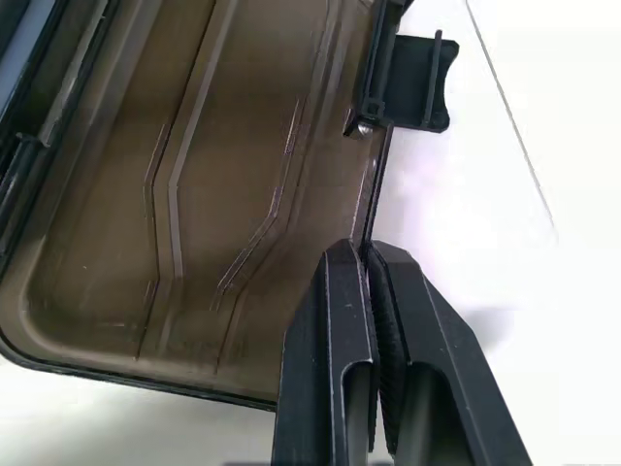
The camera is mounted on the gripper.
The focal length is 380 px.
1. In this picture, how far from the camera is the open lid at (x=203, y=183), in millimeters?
The open lid at (x=203, y=183) appears at a camera distance of 110 millimeters.
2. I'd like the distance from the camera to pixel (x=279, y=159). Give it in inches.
Seen from the camera, pixel (x=279, y=159) lies at a depth of 4.5 inches.
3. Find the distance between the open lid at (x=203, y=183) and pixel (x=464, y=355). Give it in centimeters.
The estimated distance from pixel (x=464, y=355) to the open lid at (x=203, y=183) is 8.1 centimeters.
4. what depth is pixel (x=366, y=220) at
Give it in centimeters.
The range from the camera to pixel (x=366, y=220) is 11.0 centimeters.
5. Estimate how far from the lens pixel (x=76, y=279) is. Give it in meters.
Measured from the camera, pixel (x=76, y=279) is 0.100 meters away.
